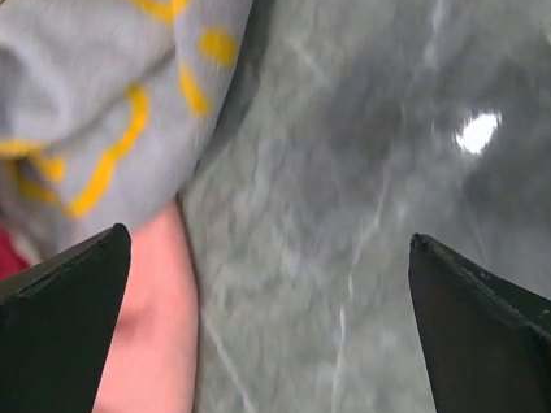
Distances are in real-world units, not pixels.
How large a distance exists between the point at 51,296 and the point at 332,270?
0.412 feet

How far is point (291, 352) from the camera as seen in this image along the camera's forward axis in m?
0.239

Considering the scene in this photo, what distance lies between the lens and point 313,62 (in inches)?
7.13

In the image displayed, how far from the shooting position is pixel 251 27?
0.191 meters

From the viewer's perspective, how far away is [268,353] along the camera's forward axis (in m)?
0.249

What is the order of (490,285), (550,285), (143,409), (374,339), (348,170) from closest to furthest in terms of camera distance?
(490,285), (550,285), (348,170), (374,339), (143,409)

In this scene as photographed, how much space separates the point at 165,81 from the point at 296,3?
60 mm

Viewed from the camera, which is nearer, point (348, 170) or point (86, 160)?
point (348, 170)

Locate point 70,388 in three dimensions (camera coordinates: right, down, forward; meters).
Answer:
(-0.045, 0.040, 0.114)

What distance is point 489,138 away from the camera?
15.6 centimetres

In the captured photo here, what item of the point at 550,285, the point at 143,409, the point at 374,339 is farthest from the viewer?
the point at 143,409

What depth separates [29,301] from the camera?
9.5 centimetres

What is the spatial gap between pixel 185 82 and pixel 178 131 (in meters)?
0.021

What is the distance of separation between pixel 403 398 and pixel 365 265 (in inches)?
2.34

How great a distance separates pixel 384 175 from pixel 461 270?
0.074 meters

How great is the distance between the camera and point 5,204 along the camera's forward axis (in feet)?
0.855

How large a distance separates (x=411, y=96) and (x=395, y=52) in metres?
0.015

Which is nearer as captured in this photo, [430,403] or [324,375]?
[430,403]

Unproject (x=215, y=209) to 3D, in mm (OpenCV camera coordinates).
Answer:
(-28, 1, 235)

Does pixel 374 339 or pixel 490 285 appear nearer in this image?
pixel 490 285

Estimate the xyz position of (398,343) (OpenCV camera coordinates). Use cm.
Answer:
(4.9, 5.4, 20.3)

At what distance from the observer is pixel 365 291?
8.00 inches

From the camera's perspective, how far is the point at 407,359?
203 millimetres
